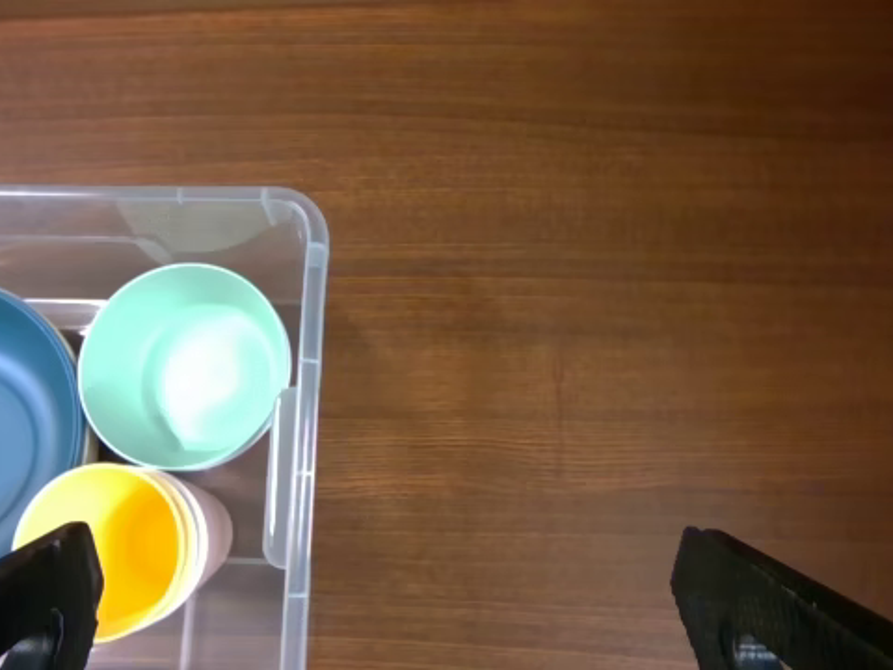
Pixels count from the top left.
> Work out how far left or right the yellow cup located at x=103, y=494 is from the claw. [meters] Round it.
0.14 meters to the left, approximately.
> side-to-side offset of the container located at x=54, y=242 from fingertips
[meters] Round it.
Approximately 0.20 meters to the left.
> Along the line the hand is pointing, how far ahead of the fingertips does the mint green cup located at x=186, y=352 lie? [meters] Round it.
Close to 0.28 meters.
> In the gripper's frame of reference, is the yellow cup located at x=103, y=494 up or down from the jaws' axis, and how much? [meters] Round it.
The up/down offset of the yellow cup located at x=103, y=494 from the tool axis, in the gripper's frame, is 0.11 meters down.
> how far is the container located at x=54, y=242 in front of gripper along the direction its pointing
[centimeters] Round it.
26 centimeters more.
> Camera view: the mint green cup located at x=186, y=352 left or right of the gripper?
It's left for the mint green cup located at x=186, y=352.
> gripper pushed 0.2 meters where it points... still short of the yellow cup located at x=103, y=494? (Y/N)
N
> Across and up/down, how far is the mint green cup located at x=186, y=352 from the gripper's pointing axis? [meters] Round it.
To center the mint green cup located at x=186, y=352 on the tool axis, the gripper moves 0.14 meters to the left and 0.10 meters down.
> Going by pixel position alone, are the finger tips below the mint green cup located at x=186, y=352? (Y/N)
Y.
